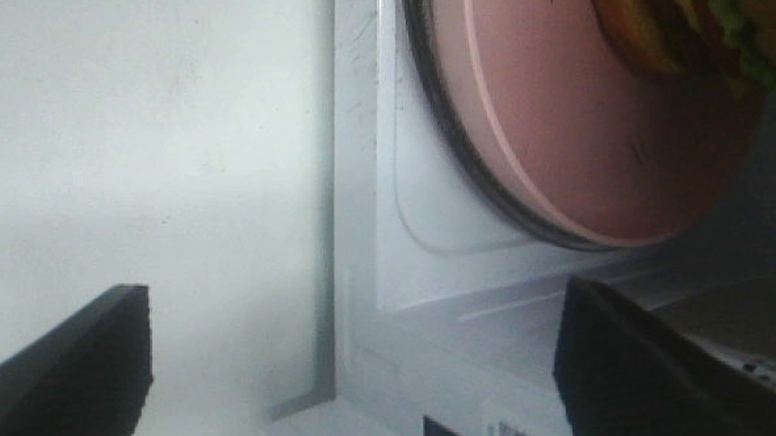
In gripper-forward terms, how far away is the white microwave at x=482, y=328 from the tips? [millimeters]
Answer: 84
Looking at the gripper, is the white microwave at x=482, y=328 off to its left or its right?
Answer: right
